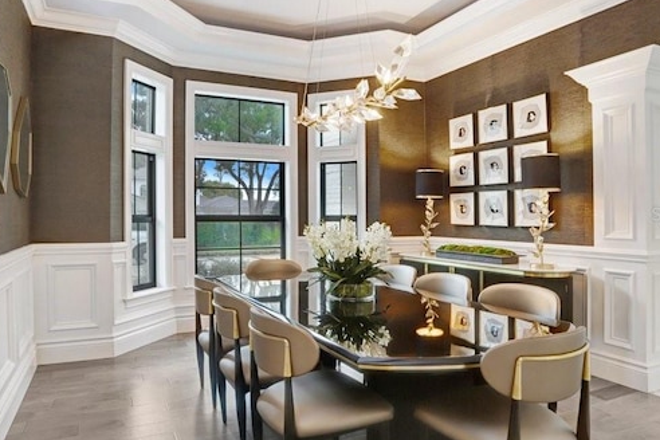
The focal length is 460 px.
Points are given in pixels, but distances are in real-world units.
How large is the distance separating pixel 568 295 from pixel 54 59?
4925mm

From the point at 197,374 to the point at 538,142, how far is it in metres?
3.71

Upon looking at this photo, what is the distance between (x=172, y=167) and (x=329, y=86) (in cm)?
221

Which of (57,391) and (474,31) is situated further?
(474,31)

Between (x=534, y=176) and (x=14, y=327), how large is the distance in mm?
4221

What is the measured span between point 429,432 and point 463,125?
3.76m

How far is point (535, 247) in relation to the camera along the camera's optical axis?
13.9 ft

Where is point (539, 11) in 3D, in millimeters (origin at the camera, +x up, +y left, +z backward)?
(1896, -1897, -4263)

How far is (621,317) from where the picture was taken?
3.78 m

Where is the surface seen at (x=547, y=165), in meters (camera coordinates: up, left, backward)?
(0.47, -1.86, -4.05)

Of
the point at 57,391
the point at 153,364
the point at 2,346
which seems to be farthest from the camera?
the point at 153,364

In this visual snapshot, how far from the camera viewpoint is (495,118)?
4870 mm

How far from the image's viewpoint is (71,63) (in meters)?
4.08

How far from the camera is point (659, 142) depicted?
3.70 meters

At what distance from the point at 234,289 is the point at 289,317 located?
85 centimetres

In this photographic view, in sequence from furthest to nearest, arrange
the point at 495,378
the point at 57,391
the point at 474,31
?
the point at 474,31
the point at 57,391
the point at 495,378

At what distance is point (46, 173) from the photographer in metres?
3.98

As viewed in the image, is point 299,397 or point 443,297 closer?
point 299,397

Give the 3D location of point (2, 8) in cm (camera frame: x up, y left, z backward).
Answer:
(138, 214, -285)

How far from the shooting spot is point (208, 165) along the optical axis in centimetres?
544

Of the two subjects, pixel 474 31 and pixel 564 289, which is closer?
pixel 564 289

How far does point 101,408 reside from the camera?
3.07m

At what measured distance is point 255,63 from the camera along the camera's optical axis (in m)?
5.48
